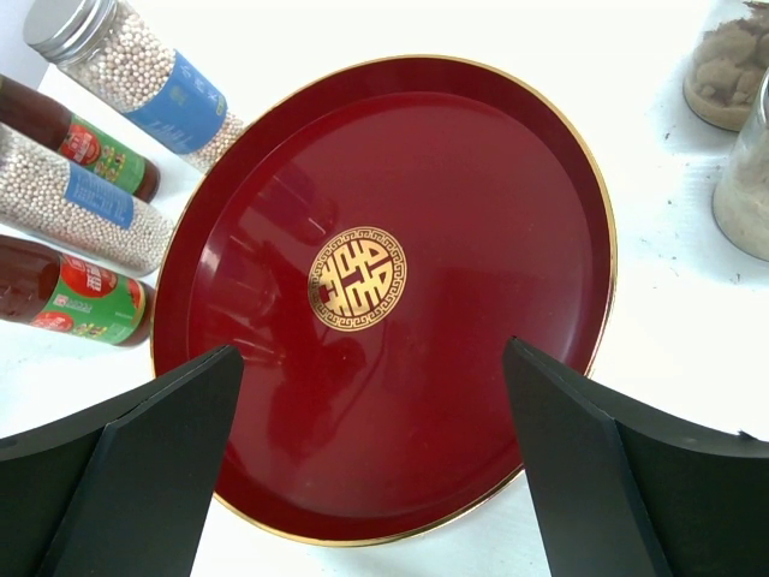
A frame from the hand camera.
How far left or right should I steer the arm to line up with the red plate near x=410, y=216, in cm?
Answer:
right 2.1 cm
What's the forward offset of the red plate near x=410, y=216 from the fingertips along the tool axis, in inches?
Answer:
5.8 in
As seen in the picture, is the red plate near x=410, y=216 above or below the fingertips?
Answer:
above
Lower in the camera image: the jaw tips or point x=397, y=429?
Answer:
point x=397, y=429
